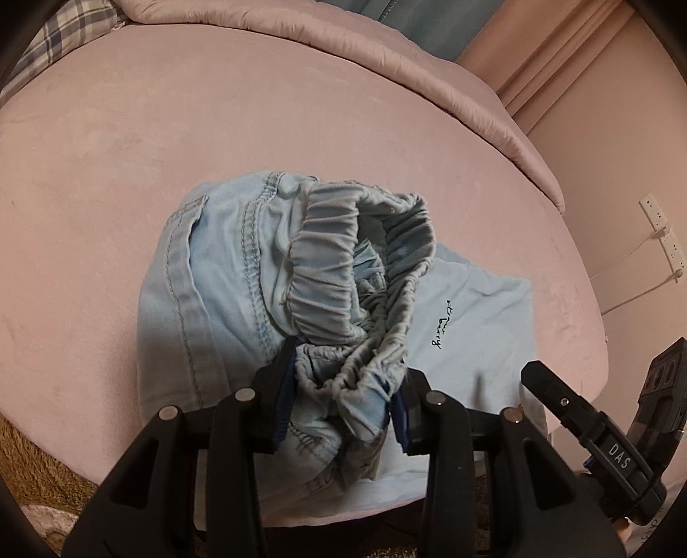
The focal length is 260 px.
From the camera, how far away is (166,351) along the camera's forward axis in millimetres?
95

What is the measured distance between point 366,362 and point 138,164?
194 mm

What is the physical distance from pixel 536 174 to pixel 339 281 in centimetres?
80.0

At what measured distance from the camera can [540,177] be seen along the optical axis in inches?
23.01

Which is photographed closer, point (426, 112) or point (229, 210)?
point (229, 210)

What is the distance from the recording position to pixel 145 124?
14.6 centimetres

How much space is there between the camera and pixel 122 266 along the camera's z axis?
103 millimetres

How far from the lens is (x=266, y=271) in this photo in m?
0.124

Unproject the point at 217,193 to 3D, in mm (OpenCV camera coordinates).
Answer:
(-72, -50, 131)

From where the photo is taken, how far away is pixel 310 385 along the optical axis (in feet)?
0.307

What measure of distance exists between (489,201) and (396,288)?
318 mm

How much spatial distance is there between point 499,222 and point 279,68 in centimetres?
38.2

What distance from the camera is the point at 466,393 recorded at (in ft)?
0.539

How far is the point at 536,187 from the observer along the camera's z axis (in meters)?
0.608

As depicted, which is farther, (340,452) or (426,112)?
(426,112)

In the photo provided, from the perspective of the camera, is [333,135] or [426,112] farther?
[426,112]

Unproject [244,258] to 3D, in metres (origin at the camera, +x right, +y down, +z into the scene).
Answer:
(-0.050, -0.012, 0.125)
